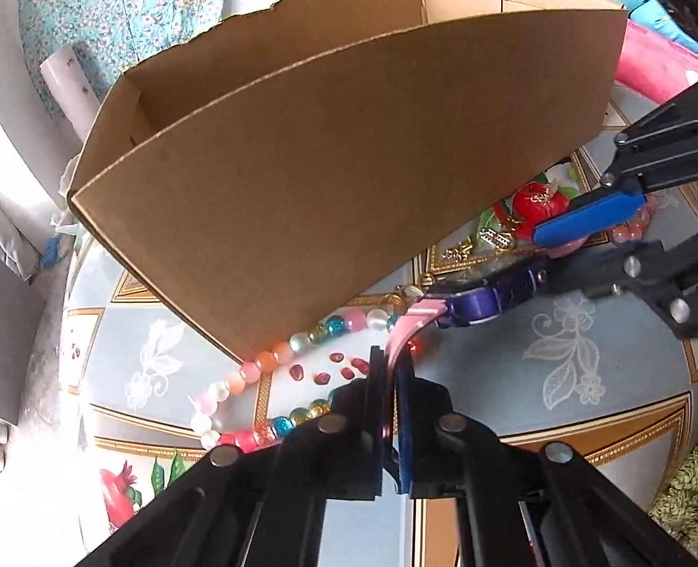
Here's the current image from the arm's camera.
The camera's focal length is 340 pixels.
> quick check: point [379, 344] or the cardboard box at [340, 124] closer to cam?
the cardboard box at [340, 124]
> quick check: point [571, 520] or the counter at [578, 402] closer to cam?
point [571, 520]
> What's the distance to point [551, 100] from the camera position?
about 131 millimetres
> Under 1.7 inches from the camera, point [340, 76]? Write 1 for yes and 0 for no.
0
